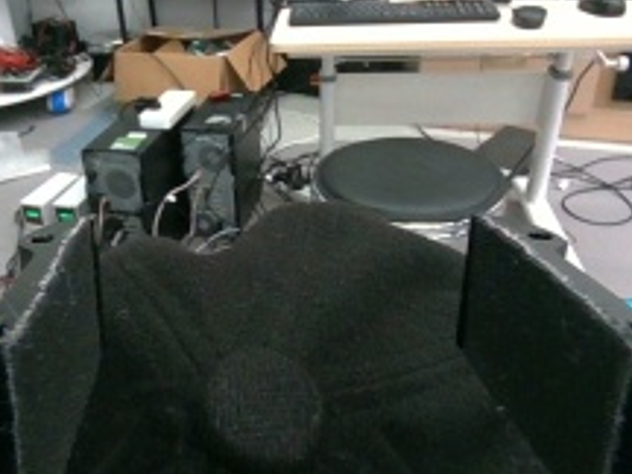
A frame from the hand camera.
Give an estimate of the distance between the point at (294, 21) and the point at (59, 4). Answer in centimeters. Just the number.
212.1

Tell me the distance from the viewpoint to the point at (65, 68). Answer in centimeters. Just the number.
277.2

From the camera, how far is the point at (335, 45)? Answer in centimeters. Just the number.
128.5

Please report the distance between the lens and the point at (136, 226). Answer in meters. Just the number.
1.593

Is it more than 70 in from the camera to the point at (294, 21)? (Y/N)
N

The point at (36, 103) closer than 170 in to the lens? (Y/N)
Y

